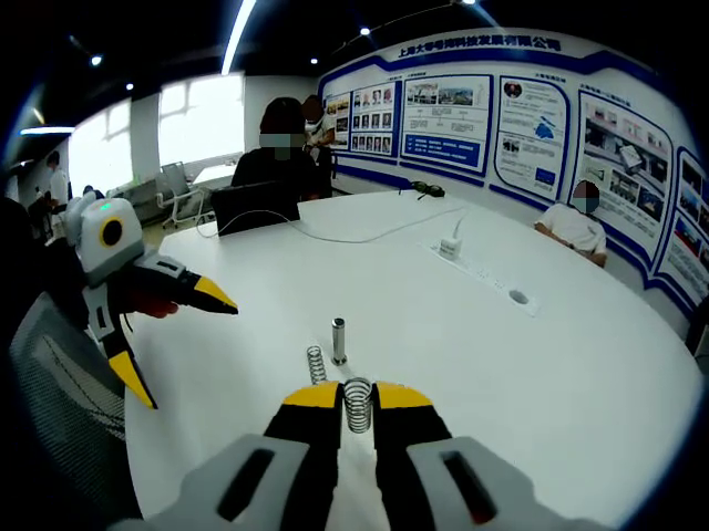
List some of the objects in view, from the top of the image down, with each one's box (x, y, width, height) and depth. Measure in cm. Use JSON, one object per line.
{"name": "black laptop", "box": [210, 181, 90, 56], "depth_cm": 51.5}
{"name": "black sunglasses", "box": [411, 181, 34, 19], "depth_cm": 97.2}
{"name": "white power adapter", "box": [439, 216, 26, 45], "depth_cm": 43.4}
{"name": "white power strip", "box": [421, 243, 119, 74], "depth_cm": 35.0}
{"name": "silver metal pin", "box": [332, 317, 15, 49], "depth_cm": 20.9}

